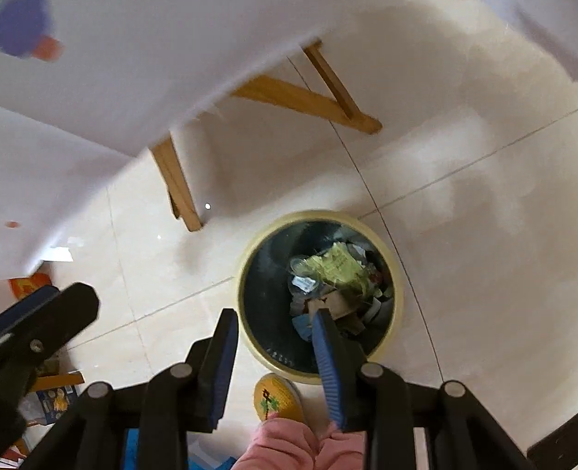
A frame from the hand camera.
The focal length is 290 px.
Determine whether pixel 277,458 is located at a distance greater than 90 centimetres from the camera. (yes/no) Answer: no
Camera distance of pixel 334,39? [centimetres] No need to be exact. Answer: approximately 67 centimetres
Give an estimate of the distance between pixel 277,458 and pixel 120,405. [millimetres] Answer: approximately 487 millimetres
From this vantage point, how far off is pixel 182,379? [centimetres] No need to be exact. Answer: approximately 7 centimetres
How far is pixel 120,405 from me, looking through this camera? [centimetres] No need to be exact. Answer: approximately 6 centimetres
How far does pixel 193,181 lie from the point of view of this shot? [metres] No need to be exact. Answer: approximately 0.75 metres
